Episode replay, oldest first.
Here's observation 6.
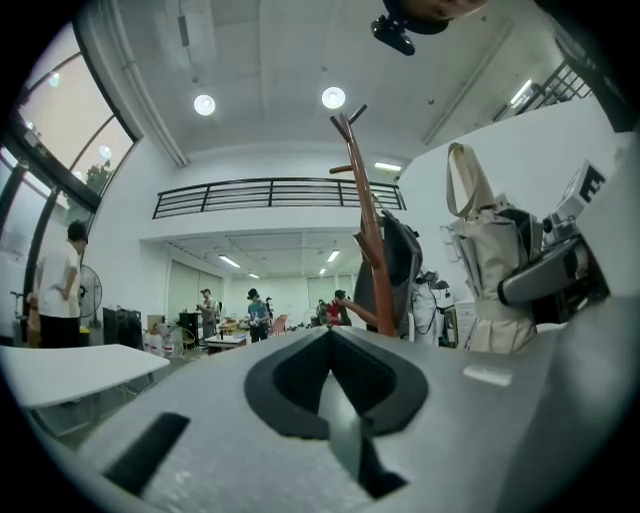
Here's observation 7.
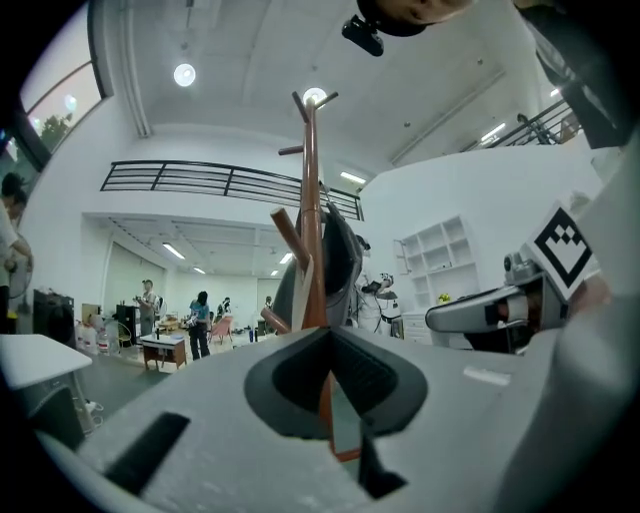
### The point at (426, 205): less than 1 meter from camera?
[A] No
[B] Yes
A

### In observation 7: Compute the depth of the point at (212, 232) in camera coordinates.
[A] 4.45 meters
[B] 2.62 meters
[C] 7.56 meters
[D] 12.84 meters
B

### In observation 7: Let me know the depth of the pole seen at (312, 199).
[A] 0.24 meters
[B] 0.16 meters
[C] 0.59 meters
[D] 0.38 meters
A

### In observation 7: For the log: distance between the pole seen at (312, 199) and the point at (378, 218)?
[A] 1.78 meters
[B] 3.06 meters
B

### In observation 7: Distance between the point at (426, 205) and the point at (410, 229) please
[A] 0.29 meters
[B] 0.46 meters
B

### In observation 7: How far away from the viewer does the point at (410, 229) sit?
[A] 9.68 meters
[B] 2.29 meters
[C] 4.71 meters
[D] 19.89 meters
B

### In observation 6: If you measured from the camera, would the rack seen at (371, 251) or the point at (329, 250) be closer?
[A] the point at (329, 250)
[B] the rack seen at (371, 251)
B

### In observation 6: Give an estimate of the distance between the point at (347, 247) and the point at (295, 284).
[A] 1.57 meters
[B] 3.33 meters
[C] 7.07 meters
B

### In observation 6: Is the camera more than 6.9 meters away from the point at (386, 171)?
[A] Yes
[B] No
B

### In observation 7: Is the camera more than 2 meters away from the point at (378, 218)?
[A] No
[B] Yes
B

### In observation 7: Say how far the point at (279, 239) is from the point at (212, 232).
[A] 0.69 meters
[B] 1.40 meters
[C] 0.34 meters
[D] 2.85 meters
B

